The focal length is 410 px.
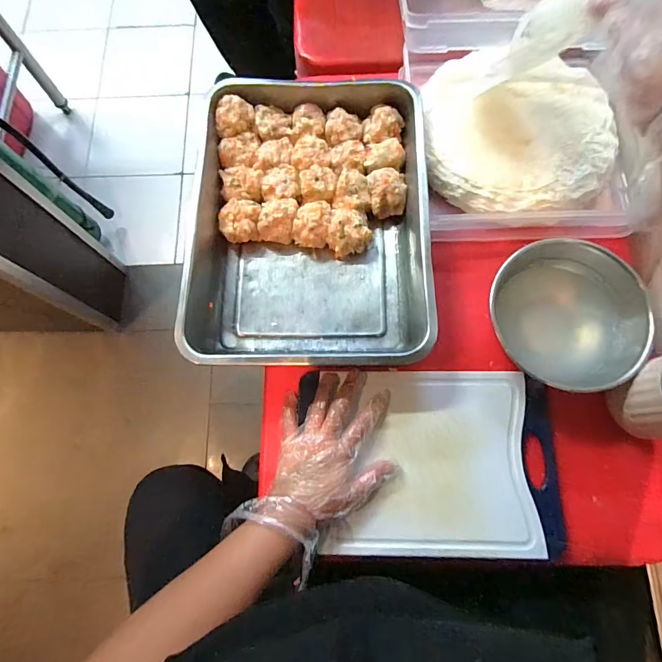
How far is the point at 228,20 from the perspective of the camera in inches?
31.93

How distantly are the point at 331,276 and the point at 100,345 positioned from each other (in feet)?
2.97

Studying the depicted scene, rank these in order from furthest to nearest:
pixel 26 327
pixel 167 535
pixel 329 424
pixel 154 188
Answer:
pixel 154 188
pixel 26 327
pixel 167 535
pixel 329 424

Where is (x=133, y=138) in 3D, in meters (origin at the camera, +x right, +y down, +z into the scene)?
(-0.672, -0.657, 1.380)

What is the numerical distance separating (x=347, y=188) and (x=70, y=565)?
1.20 m

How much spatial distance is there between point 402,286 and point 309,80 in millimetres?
303

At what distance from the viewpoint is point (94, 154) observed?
1291 millimetres

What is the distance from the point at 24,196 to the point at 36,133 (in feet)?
2.43

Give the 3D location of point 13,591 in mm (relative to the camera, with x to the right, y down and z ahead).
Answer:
(-784, 643, 1010)

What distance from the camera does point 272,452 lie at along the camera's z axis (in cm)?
47.8

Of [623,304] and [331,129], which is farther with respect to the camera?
[331,129]

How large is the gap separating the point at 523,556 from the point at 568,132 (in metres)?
0.52

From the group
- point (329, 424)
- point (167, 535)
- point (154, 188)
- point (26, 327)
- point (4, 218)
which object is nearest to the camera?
point (329, 424)

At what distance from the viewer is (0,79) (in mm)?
1138

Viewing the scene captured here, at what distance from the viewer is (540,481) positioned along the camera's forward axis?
46.0cm

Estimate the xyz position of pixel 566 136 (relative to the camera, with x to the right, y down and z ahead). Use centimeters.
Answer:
(30.9, -25.5, 53.2)

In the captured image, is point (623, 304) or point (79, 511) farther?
point (79, 511)

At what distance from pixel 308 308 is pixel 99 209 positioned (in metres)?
0.92

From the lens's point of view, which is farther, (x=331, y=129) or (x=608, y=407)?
(x=331, y=129)

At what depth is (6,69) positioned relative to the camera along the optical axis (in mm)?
1141

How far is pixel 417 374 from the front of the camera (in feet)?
1.61

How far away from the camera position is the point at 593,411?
48.0cm

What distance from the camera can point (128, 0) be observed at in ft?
4.99
